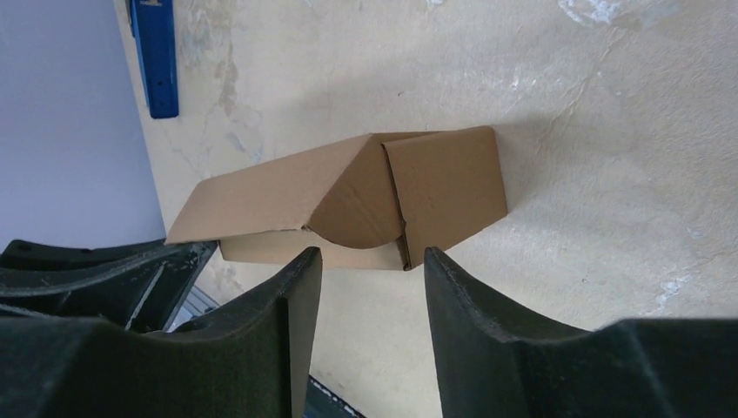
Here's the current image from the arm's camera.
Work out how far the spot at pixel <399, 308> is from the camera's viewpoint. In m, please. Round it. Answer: 0.30 metres
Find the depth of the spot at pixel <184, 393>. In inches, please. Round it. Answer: 2 inches
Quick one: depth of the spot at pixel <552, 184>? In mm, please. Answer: 196 millimetres
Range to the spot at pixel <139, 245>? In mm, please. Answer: 259 millimetres
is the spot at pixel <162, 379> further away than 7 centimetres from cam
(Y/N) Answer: N
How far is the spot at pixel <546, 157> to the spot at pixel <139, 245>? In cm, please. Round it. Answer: 26 centimetres
